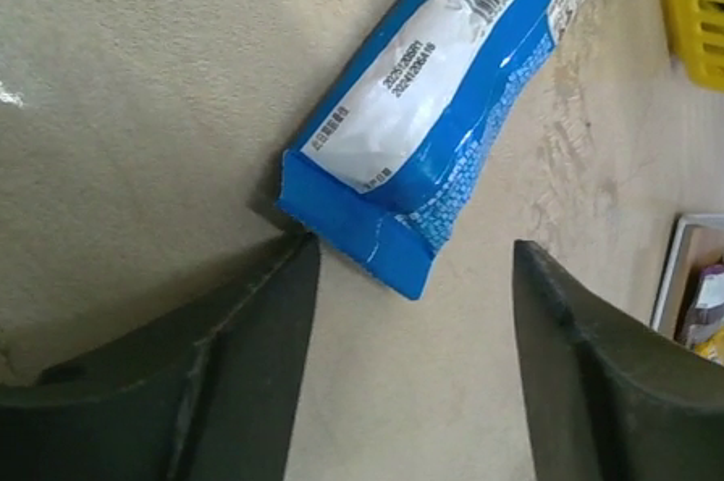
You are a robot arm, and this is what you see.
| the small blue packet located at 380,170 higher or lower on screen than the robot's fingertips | higher |
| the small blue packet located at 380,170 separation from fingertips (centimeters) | 2.1 |
